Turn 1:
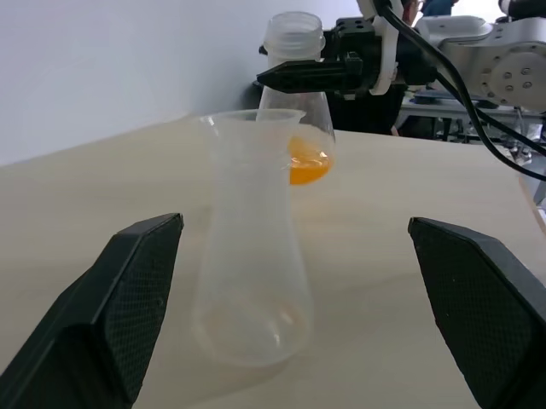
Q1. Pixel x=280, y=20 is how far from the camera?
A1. 26.9 cm.

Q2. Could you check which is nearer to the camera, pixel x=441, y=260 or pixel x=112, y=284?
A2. Pixel x=112, y=284, it seems.

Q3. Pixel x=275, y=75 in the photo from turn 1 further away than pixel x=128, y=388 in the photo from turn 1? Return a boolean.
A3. True

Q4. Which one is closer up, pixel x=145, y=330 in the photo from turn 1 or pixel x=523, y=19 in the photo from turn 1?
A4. Should be pixel x=145, y=330 in the photo from turn 1.

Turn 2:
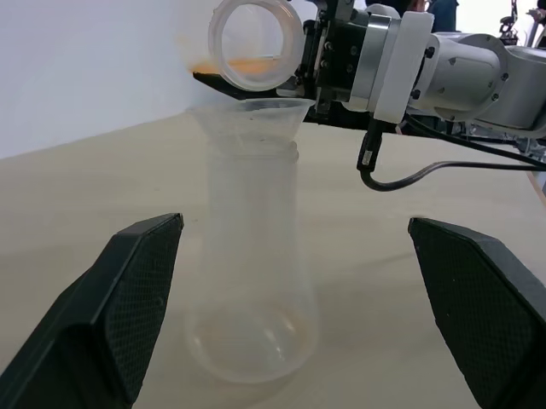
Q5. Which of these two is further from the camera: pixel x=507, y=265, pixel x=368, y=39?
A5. Pixel x=368, y=39 is more distant.

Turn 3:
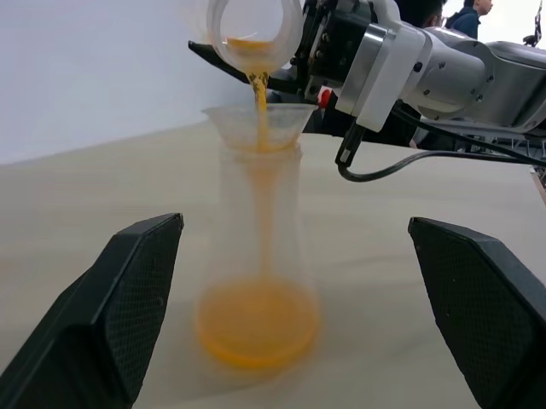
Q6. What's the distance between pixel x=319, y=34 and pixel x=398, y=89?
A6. Somewhere around 5.4 cm.

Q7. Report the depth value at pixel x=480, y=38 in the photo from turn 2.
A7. That's 20.8 cm.

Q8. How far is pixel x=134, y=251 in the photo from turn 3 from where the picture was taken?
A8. The depth is 6.9 cm.

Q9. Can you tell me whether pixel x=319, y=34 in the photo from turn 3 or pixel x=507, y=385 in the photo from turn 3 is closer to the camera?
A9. It's pixel x=507, y=385 in the photo from turn 3.

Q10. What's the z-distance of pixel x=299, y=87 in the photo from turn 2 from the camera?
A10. Its depth is about 20.7 cm.

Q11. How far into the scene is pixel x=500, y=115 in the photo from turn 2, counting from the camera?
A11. I'd say 22.3 cm.

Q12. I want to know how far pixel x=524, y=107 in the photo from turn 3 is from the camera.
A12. 22.7 cm, roughly.

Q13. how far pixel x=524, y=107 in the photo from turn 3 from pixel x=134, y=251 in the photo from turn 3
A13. approx 26.6 cm

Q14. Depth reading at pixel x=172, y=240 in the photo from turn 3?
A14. It's 9.4 cm away.

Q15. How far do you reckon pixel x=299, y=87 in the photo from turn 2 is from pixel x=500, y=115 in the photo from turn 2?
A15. Roughly 13.8 cm.

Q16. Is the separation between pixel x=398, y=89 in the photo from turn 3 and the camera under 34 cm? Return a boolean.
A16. True

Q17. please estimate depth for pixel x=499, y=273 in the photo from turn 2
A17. Somewhere near 6.5 cm.

